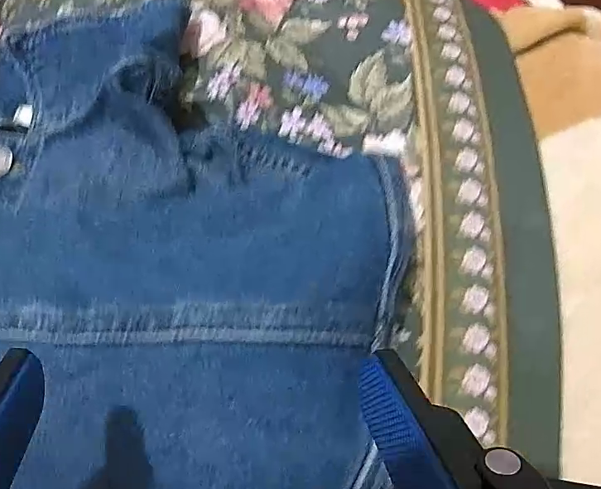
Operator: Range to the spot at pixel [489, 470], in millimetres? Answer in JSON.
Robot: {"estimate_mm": 77}
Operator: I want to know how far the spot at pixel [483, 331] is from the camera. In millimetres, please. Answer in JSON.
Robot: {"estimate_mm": 205}
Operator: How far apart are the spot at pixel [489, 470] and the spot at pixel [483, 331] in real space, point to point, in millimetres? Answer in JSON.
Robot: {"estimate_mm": 136}
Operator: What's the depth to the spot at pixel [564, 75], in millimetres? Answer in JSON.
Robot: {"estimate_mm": 264}
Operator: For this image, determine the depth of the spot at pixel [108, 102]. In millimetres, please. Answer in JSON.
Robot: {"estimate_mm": 231}
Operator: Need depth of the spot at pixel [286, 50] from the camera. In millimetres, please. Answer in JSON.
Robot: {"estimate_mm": 296}
